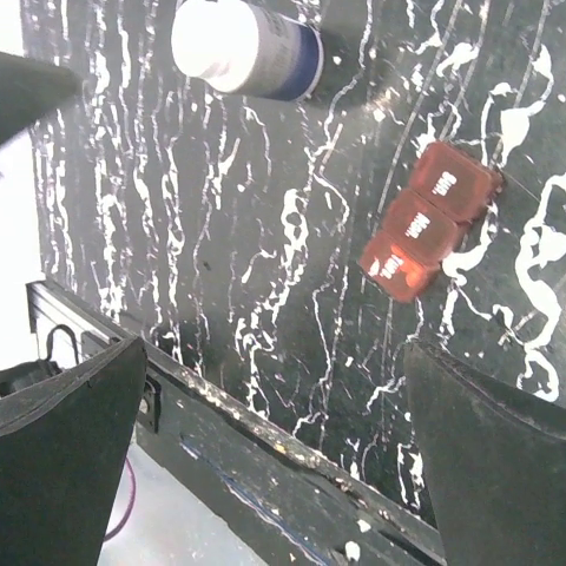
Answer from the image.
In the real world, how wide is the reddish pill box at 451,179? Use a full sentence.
The reddish pill box at 451,179 has a width of 2.8cm.
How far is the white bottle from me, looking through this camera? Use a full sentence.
By my estimate, the white bottle is 25.8cm from the camera.
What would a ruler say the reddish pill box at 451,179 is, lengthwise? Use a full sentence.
Tip to tip, the reddish pill box at 451,179 measures about 4.1cm.
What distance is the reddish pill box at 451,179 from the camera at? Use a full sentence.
In camera coordinates, the reddish pill box at 451,179 has a depth of 23.5cm.
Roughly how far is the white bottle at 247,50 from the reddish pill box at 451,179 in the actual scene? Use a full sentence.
The real-world distance between the white bottle at 247,50 and the reddish pill box at 451,179 is approximately 13.4cm.
